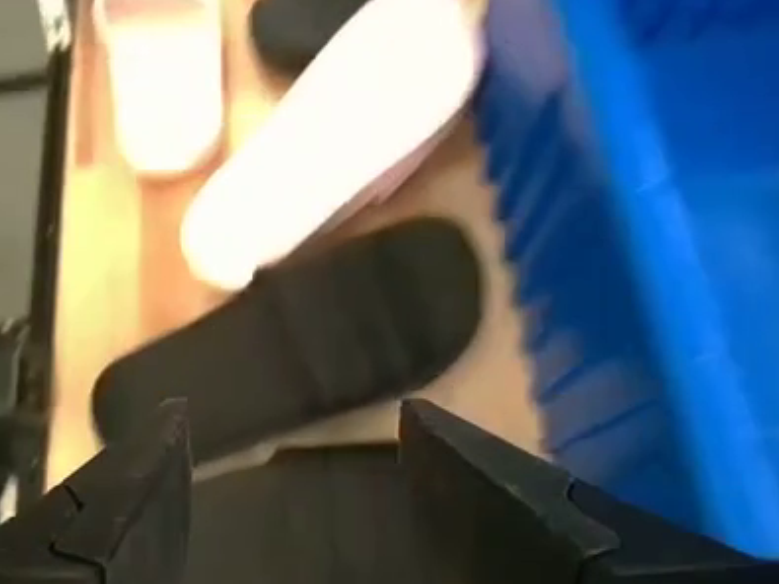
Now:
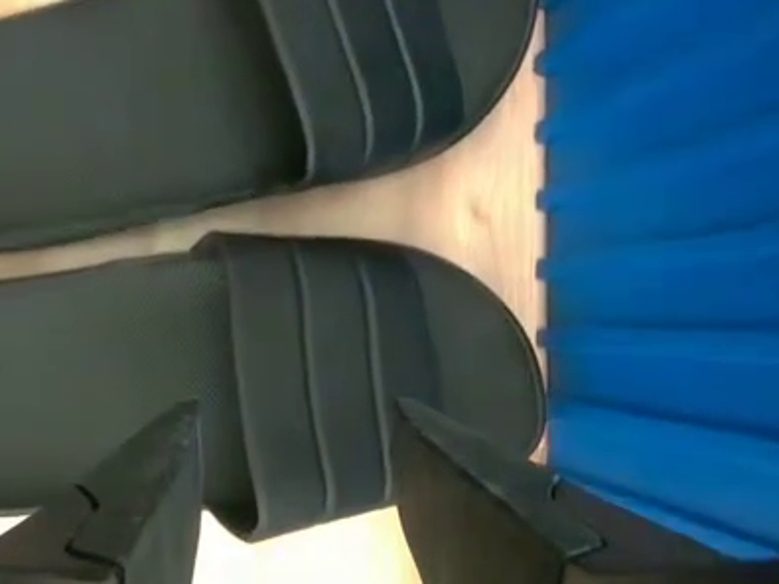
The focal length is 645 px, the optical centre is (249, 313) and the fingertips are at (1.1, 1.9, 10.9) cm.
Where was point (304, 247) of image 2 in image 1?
[334, 453]
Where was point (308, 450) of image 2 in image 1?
out of view
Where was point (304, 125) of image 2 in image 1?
[321, 381]
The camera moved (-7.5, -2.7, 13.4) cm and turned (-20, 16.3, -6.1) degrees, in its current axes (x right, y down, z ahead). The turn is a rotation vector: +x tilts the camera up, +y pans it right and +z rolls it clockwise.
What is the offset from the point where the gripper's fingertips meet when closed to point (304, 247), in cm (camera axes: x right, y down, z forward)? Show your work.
In image 1: (334, 453)
Lens distortion: small
Without the rotation = (334, 453) rotated by (20, -16.3, 6.1) degrees = (145, 222)
Parallax in x = 145 - 304 = -159 px
Pixels from centre = 145 - 249 = -104 px
Depth = (focal length * move right - pixels from centre * move ahead) / parallax = (645 * (-7.5) - (-104) * 13.4) / (-159) = (-4837.5 - (-1393.6)) / (-159) = -3443.9 / (-159) = 21.7 cm
Right of the camera = (x - centre x) * depth / focal length = (304 - 249) * 21.7 / 645 = 1.9 cm
Down from the camera = (y - centre y) * depth / focal length = (247 - 313) * 21.7 / 645 = -2.2 cm
Offset = (right, down, depth) - fingertips = (1.9, -2.2, 21.7) - (1.1, 1.9, 10.9) = (0.8, -4.1, 10.8) cm
Between the fingers? no
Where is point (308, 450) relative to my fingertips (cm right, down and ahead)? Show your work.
In image 1: out of view, so can't triangulate
Depth by eye: about 20.9 cm
Right of the camera = (x - centre x) * depth / focal length = (308 - 249) * 20.9 / 645 = 1.9 cm
Down from the camera = (y - centre y) * depth / focal length = (450 - 313) * 20.9 / 645 = 4.4 cm
Offset = (right, down, depth) - fingertips = (1.9, 4.4, 20.9) - (1.1, 1.9, 10.9) = (0.8, 2.5, 10.0) cm
Between the fingers? no
